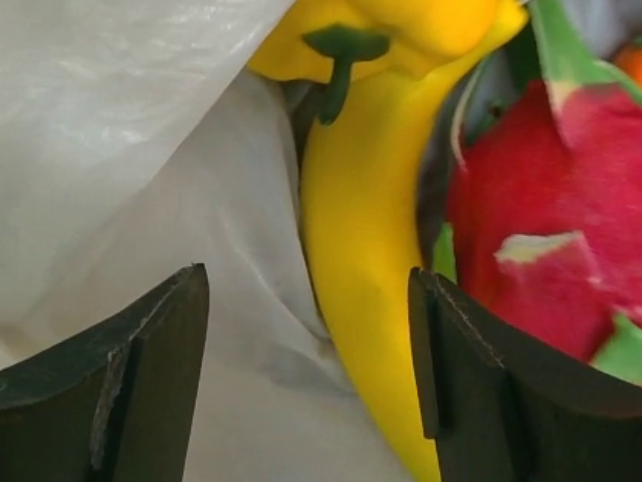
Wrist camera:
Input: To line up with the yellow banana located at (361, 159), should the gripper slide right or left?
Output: Right
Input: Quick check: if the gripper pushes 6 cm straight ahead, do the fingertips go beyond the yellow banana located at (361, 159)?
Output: Yes
